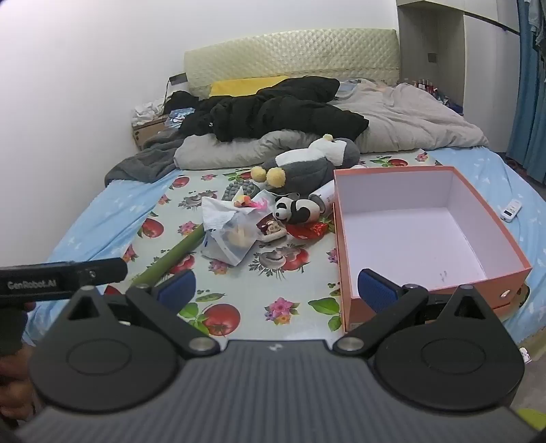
Question: what length is the small black-and-white panda plush
In cm, please. Tell me briefly.
Answer: 10.2 cm, roughly.

Question: Checking: how far is the box near (419,225) from my camera right now in cm? Tell me briefly.
Answer: Close to 52.4 cm.

